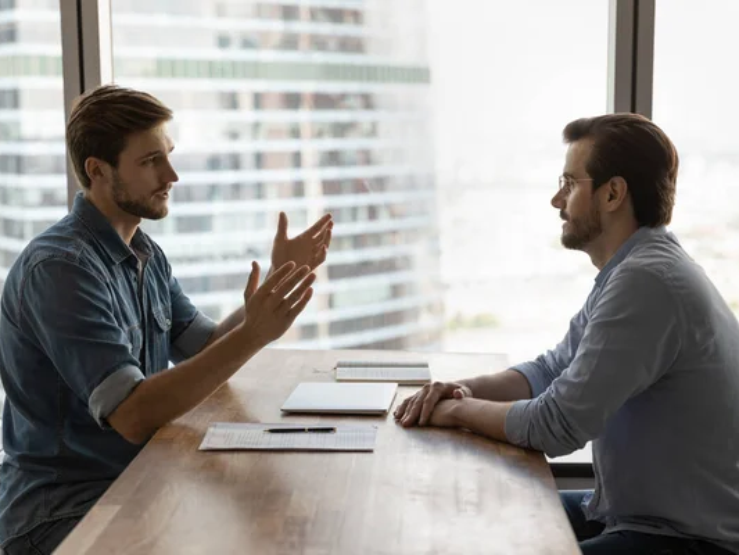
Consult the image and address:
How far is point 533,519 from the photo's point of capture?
154cm

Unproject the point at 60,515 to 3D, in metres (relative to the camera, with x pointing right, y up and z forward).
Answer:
(-0.61, -0.47, 2.07)

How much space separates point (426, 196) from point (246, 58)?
2.22ft

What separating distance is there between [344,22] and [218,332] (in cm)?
106

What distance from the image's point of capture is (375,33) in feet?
10.2

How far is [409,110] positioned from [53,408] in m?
1.49

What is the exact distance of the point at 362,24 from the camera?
123 inches

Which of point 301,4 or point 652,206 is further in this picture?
point 301,4

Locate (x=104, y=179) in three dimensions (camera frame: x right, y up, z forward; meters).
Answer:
(-0.58, 0.21, 2.30)

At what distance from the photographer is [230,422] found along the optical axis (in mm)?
2076

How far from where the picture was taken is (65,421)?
6.92 ft

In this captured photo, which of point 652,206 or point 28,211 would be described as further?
point 28,211

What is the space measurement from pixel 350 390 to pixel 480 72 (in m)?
1.21

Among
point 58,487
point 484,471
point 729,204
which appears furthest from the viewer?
point 729,204

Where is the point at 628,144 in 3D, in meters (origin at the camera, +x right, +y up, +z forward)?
(0.50, 0.26, 2.05)

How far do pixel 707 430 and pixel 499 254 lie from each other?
1388 mm

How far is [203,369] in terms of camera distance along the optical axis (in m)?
2.02

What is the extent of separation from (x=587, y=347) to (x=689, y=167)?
1405mm

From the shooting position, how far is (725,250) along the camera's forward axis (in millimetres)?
3117

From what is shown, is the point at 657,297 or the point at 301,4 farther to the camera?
the point at 301,4

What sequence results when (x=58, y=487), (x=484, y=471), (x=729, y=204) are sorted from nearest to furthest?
(x=484, y=471)
(x=58, y=487)
(x=729, y=204)

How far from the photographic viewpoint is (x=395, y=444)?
1926 millimetres

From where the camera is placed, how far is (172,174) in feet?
7.83
